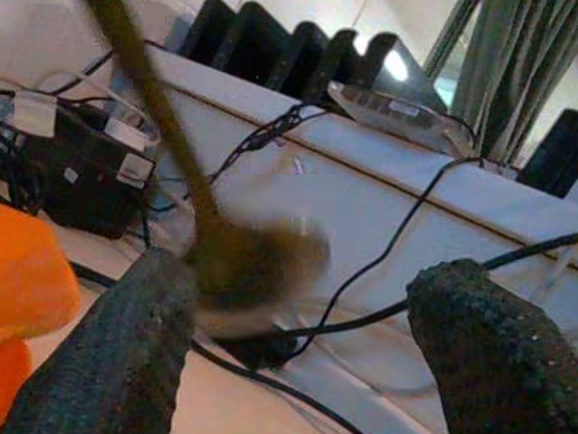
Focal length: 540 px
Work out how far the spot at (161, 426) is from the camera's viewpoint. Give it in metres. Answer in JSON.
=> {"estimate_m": 0.075}
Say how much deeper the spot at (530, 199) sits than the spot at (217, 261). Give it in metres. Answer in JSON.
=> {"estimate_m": 0.289}
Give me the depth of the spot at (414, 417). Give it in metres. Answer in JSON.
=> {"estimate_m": 0.414}
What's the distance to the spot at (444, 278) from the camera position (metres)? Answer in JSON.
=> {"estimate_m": 0.097}
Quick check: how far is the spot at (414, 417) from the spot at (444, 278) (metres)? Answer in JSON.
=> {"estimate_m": 0.356}
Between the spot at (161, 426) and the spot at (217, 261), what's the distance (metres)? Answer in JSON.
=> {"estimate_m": 0.040}
